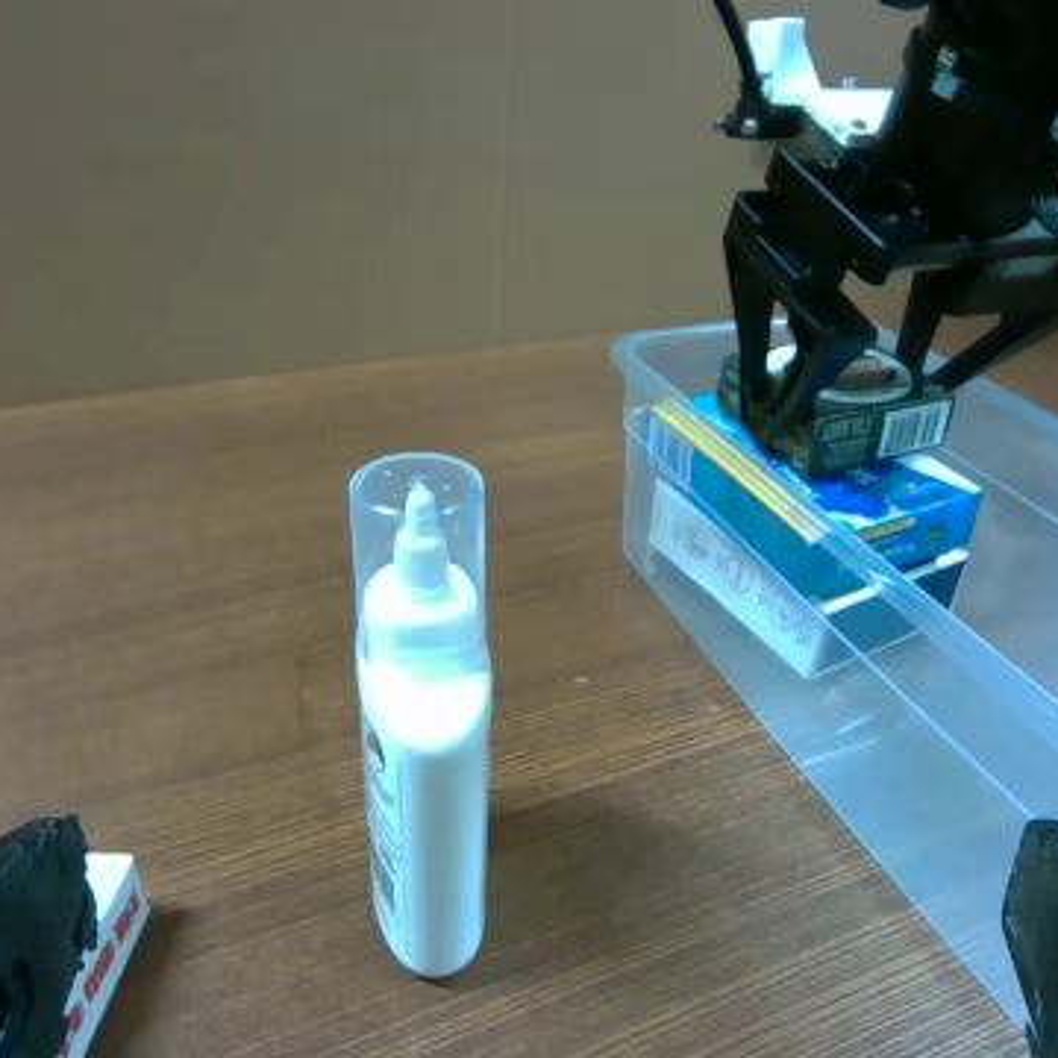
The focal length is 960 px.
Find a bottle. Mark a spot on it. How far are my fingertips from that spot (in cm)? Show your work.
Where the fingertips would meet: at (543, 869), depth ≈ 9.5 cm
Bottle: at (418, 498), depth ≈ 20.2 cm
Forward = object depth - fingertip depth = 20.2 - 9.5 = 10.7 cm
Right of the fingertips ≈ -2.7 cm
Down from the fingertips ≈ -4.1 cm
Distance = sqrt(forward^2 + right^2 + down^2) = sqrt(10.7^2 + (-2.7)^2 + (-4.1)^2) = 11.8 cm
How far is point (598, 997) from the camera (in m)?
0.255
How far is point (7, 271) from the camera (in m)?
0.506
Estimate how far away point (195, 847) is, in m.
0.290
